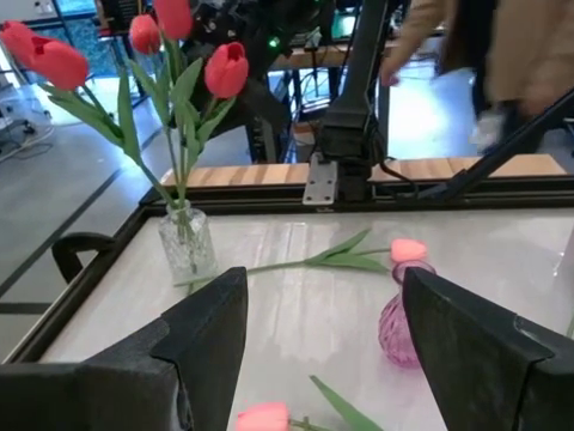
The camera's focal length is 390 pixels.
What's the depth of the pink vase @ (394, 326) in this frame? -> 0.36m
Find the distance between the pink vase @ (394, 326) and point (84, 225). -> 2.38m
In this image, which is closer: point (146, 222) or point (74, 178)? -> Point (146, 222)
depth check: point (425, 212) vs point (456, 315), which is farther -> Point (425, 212)
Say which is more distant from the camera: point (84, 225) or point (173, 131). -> Point (84, 225)
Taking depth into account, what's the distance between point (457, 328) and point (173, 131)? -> 0.39m
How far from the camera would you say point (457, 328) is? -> 0.08m
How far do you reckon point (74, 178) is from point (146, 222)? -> 2.68m
